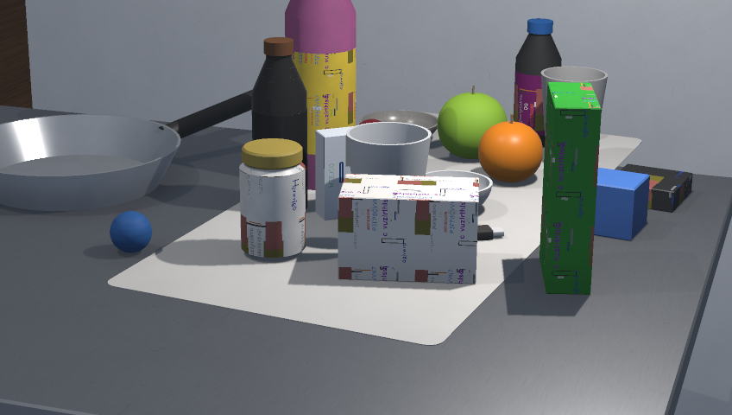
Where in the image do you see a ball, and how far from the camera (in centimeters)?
[130, 232], 138.2 centimeters

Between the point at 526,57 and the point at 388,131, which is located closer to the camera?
the point at 388,131

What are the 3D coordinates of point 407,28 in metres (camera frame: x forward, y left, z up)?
(2.093, -0.058, 0.254)

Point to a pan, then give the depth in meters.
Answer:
(94, 154), 1.696 meters

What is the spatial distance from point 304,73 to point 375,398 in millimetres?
527

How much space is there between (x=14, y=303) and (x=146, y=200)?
0.296m

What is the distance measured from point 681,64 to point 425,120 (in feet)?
1.350

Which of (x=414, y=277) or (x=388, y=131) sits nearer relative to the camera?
(x=414, y=277)

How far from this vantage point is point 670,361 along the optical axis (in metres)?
1.178

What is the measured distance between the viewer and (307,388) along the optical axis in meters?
1.128

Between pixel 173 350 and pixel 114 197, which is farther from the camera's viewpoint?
pixel 114 197

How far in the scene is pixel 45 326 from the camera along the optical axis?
4.059 ft

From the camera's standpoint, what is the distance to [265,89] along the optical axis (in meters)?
1.474

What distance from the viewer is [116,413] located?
1086 mm

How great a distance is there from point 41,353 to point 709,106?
1.114m

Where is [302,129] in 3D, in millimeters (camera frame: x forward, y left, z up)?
(1493, 64, 79)

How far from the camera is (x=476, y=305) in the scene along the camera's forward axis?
4.214 feet

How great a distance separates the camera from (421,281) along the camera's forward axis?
4.380ft

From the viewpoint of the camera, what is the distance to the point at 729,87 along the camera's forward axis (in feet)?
6.477
